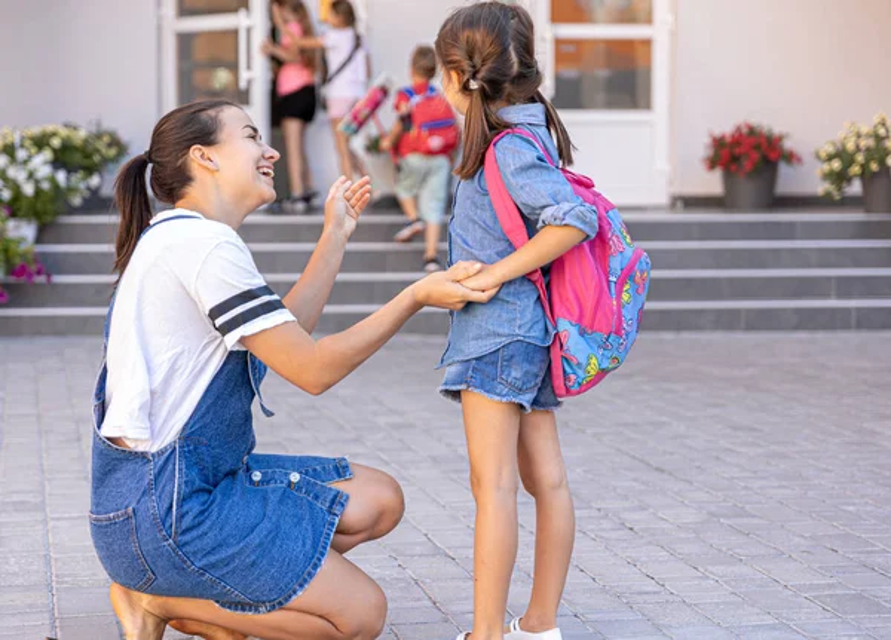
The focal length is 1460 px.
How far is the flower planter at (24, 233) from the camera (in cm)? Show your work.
Opposite edges: (6, 228), (38, 228)
True size ~ 22.5 cm
Apparent size = 38 - 6 = 32 px
Depth = focal length * true size / apparent size = 1460 * 22.5 / 32 = 1026.6 cm
